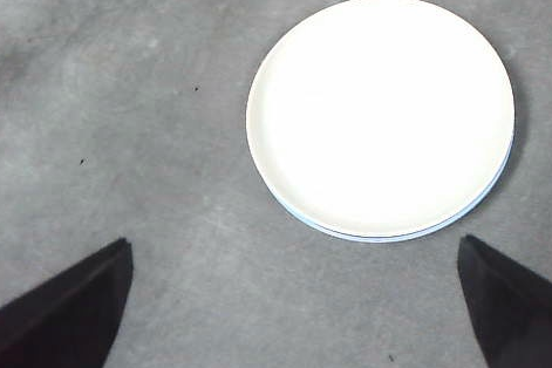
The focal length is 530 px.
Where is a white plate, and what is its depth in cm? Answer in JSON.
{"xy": [381, 110], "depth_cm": 43.6}
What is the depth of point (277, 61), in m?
0.473
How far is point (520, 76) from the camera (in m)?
0.427
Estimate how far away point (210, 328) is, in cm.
38.6
